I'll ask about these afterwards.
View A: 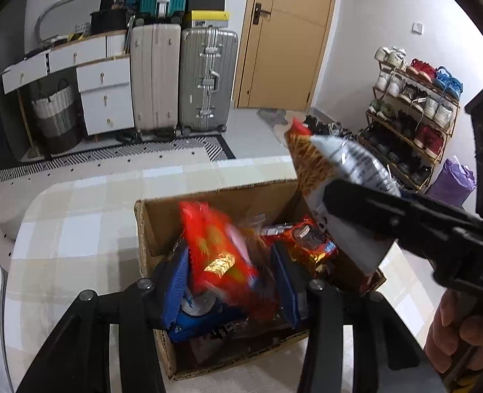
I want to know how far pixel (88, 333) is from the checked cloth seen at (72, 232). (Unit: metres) 0.284 meters
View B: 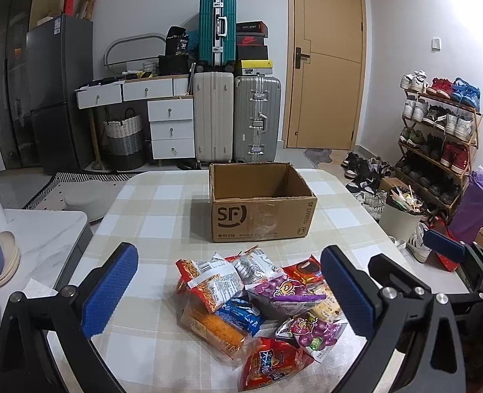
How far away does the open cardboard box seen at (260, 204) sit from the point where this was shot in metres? 0.367 meters
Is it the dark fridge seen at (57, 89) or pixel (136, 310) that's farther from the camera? the dark fridge seen at (57, 89)
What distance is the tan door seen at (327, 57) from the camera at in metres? 2.067 meters
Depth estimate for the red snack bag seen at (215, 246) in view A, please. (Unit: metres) 0.124 meters
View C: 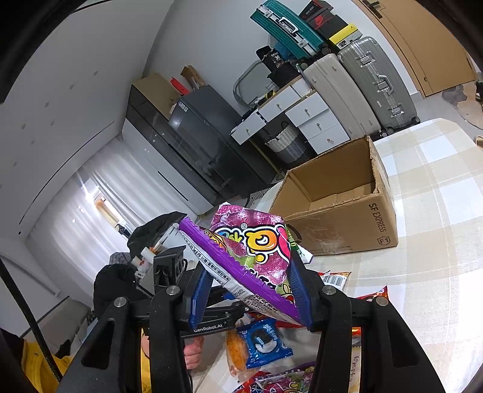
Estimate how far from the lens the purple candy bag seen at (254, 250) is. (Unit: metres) 0.105 meters
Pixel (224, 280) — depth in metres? 0.095 meters
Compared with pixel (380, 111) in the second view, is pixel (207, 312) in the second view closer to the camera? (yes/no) yes
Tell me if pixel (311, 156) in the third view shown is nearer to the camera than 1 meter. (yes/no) no
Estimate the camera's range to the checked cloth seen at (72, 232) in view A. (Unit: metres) 0.235 meters
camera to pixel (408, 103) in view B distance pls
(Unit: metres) 1.466 meters
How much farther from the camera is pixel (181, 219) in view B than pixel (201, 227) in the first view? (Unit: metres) 0.327 meters
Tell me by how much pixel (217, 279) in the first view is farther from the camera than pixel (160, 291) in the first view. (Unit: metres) 0.038 meters
